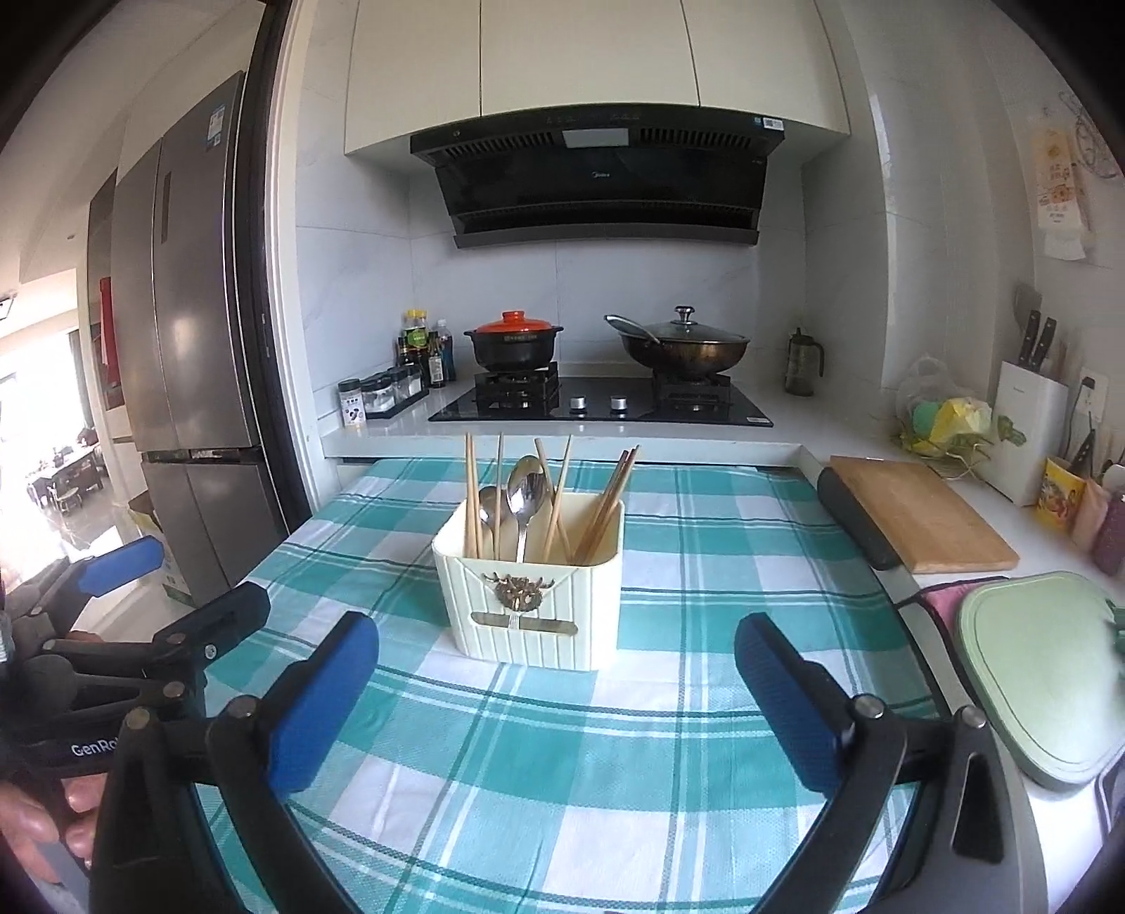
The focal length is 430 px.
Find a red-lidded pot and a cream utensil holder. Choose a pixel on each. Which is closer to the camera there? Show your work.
Red-lidded pot: at (517, 341), depth ≈ 97.4 cm
Cream utensil holder: at (571, 630), depth ≈ 35.2 cm
Comparison: 35.2 < 97.4
Closer: cream utensil holder
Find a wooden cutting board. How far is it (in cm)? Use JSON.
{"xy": [923, 519], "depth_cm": 40.9}
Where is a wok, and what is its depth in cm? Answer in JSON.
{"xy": [681, 347], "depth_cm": 85.7}
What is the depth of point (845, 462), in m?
0.59
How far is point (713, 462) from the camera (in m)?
0.76
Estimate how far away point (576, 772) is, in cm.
27.8
